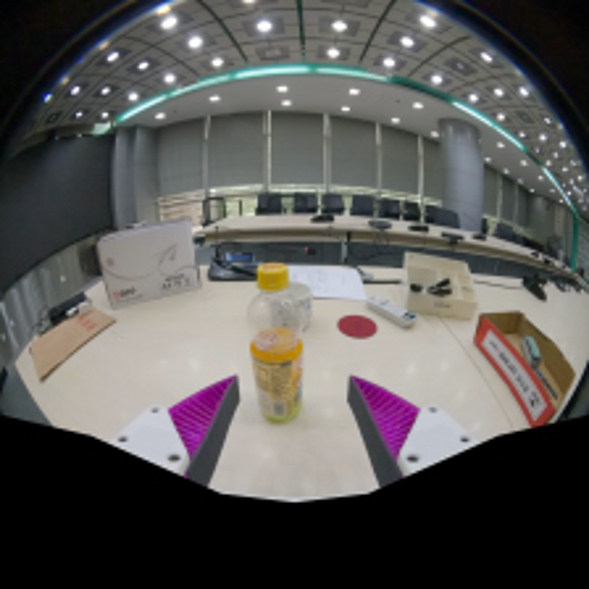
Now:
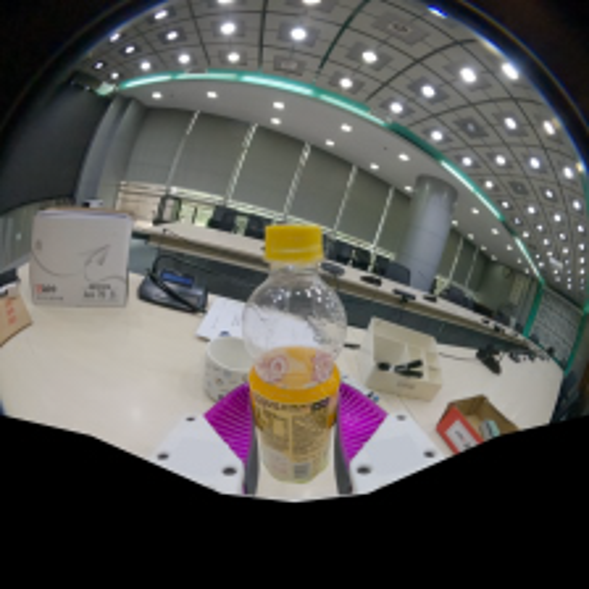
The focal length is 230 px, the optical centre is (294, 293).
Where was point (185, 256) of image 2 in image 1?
[242, 242]
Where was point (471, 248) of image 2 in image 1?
[510, 183]
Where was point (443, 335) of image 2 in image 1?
[499, 271]
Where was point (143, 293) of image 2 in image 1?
[212, 275]
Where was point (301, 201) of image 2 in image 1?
[338, 169]
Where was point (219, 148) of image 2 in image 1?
[243, 142]
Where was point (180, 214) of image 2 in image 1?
[226, 210]
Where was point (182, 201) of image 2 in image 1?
[225, 198]
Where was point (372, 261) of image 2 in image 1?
[422, 212]
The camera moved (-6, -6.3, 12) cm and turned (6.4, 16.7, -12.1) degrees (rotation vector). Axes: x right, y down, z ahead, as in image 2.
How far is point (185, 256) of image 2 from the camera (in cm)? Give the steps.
Match in image 1: (242, 242)
Lens distortion: too large to triangulate
Depth: about 167.3 cm
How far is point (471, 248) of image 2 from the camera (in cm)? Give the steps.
Match in image 1: (510, 183)
Lens distortion: too large to triangulate
Depth: about 717.7 cm
